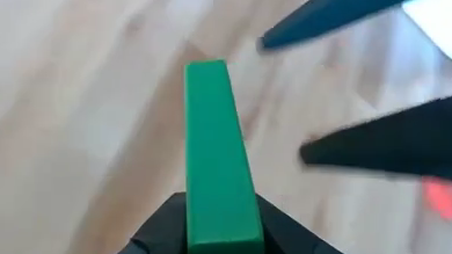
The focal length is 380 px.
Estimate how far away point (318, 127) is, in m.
0.359
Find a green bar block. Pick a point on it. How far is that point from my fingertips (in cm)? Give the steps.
Where the fingertips would meet: pixel (218, 213), depth ≈ 11.0 cm
Green bar block: pixel (223, 217), depth ≈ 7.7 cm
Forward = object depth − fingertip depth = 7.7 − 11.0 = -3.3 cm
Right of the fingertips ≈ -0.2 cm
Down from the fingertips ≈ -0.5 cm
Total distance = √(forward² + right² + down²) = √((-3.3)² + (-0.2)² + (-0.5)²) = 3.3 cm
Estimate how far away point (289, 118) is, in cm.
34.2
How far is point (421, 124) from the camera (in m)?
0.129
